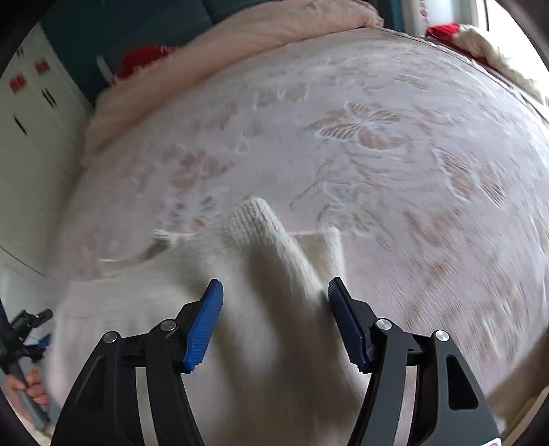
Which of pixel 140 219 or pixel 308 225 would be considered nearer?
pixel 308 225

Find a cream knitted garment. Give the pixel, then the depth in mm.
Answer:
(260, 326), 139 mm

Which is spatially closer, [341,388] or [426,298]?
[341,388]

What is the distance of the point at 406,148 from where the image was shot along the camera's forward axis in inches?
8.57

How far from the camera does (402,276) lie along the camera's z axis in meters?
0.152

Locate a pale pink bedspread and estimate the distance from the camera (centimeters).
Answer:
(395,143), 22.7 centimeters

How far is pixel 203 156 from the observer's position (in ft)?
1.079

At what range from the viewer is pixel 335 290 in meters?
0.112

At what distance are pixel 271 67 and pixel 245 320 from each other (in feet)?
2.183

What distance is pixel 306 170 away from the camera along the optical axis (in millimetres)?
245

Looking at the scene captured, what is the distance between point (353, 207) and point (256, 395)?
0.608 ft

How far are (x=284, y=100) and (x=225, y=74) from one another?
1.425 ft

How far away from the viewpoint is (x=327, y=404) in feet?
0.321

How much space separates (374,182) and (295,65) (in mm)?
494

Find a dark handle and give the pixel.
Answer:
[30, 399]

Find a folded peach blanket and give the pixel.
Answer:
[240,37]

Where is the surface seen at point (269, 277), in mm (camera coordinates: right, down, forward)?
(-4, 32, 149)

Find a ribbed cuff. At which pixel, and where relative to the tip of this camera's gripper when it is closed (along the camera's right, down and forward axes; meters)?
(252, 219), offset (-0.019, -0.046, 0.042)

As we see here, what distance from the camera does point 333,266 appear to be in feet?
0.511

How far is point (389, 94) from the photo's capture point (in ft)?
0.950

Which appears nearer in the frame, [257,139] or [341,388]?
[341,388]

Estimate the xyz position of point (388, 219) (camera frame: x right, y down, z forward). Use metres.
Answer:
(0.108, -0.012, 0.182)

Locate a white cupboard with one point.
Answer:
(30, 137)
